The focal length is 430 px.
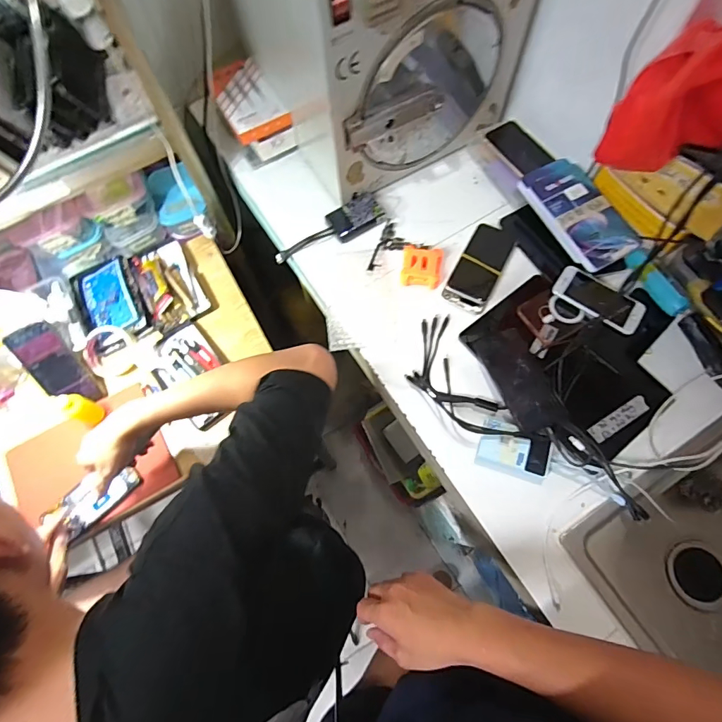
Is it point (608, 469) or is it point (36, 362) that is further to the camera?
point (36, 362)

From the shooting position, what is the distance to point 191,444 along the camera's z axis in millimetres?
764

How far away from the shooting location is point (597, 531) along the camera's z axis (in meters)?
0.587

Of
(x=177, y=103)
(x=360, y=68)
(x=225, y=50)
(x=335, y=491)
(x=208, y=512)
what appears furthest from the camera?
(x=335, y=491)

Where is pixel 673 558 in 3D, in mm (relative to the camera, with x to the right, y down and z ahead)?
(509, 322, 699)

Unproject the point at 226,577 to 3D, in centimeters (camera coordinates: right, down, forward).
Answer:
(-12.7, 20.5, 40.6)

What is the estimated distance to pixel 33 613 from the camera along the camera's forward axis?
35.6cm

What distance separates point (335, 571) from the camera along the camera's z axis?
0.650 metres

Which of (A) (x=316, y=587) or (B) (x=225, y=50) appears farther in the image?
(B) (x=225, y=50)

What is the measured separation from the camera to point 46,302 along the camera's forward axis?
2.597ft

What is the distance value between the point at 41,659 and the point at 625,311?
2.699 ft

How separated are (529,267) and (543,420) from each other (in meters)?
0.270

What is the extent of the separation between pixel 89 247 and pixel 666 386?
1.077 meters

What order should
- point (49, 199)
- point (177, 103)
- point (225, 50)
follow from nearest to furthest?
point (49, 199) → point (225, 50) → point (177, 103)

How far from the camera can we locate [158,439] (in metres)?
0.733

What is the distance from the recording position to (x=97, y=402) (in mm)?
765

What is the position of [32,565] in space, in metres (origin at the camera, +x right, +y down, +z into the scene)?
(-0.300, 0.186, 0.393)

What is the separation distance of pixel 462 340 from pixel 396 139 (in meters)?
0.346

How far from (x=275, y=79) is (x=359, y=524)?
171.5 cm

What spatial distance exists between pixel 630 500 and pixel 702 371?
0.234 meters

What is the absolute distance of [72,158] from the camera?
65.6 cm

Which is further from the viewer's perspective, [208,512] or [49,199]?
[49,199]

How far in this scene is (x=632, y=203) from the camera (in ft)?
2.208
